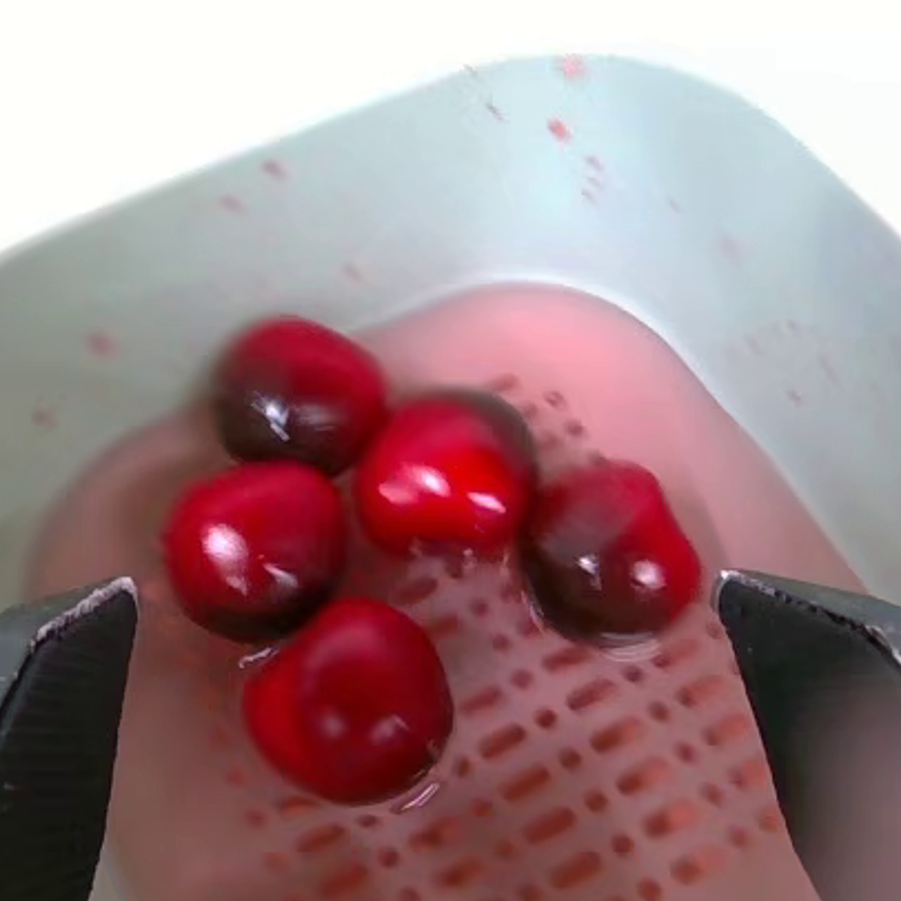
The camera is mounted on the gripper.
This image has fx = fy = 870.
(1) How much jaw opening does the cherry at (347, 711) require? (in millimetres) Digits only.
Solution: 29
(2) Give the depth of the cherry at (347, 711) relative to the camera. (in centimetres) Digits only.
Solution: 12.3
